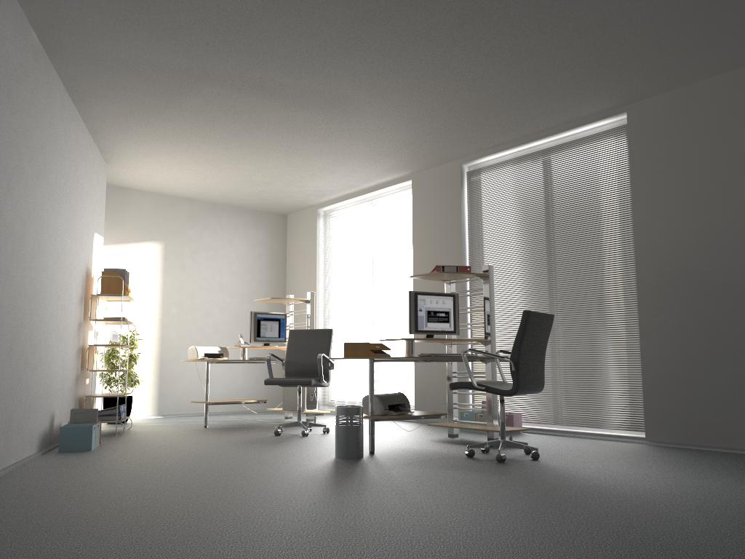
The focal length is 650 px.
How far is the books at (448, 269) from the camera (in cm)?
587.4
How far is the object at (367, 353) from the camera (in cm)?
518.6
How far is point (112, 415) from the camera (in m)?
6.53
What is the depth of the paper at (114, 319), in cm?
679.4
